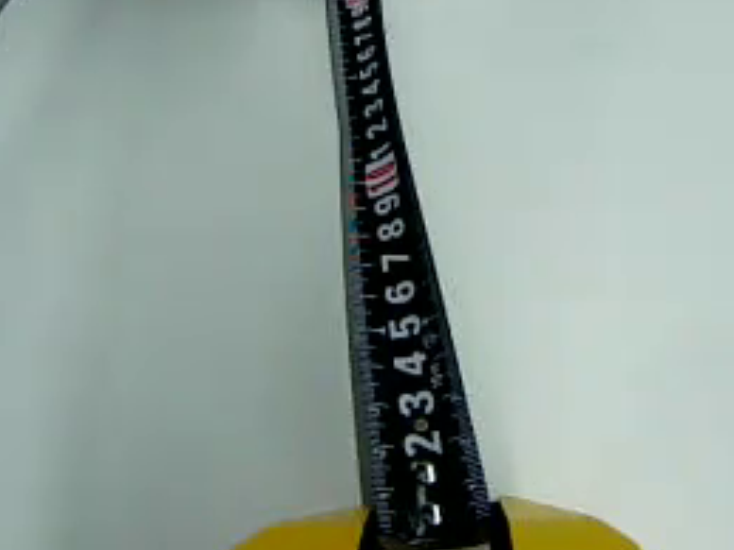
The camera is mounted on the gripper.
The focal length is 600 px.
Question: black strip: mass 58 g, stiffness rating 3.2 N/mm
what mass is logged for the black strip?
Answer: The logged mass of the black strip is 58 g.

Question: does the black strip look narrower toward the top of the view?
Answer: Yes, it looks narrower toward the top.

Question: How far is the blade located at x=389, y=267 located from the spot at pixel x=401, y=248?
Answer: 6 millimetres

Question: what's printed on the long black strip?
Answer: It has white numerals and fine tick marks, with a red and white mark partway along.

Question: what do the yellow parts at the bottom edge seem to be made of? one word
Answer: Plastic

